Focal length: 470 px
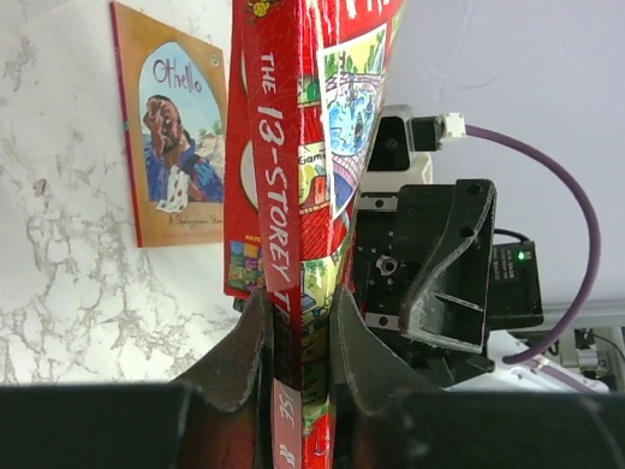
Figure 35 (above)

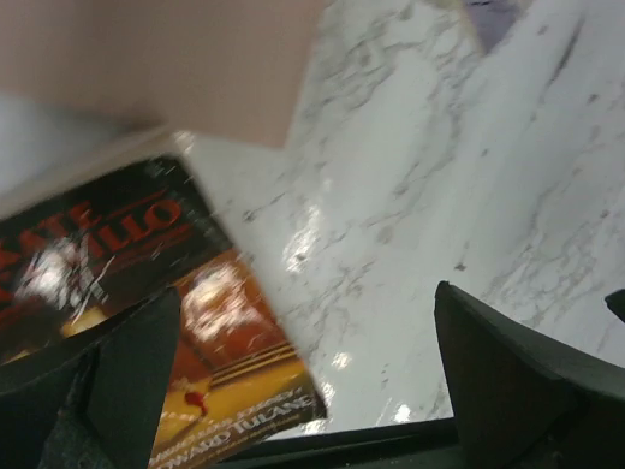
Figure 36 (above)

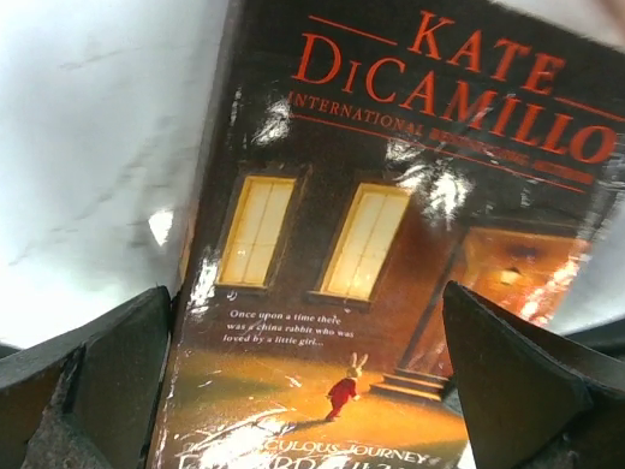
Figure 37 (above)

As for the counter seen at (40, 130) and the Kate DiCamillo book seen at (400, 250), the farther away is the Kate DiCamillo book.
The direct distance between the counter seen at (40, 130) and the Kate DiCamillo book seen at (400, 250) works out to 0.105 m.
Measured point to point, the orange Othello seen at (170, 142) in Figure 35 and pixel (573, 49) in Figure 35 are 0.468 m apart.
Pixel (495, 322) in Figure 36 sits 0.109 m from the camera.
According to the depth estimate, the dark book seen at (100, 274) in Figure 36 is 0.195 m from the camera.
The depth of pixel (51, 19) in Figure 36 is 0.160 m.
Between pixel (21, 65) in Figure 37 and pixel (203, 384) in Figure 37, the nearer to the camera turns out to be pixel (21, 65) in Figure 37.
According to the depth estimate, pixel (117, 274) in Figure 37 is 0.151 m from the camera.
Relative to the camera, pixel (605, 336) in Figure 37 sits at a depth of 0.184 m.
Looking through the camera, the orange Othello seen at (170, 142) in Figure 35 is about 0.404 m away.
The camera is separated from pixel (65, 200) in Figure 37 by 0.133 m.
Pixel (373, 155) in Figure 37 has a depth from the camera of 0.129 m.
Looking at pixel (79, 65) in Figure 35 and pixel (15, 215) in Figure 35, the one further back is pixel (79, 65) in Figure 35.
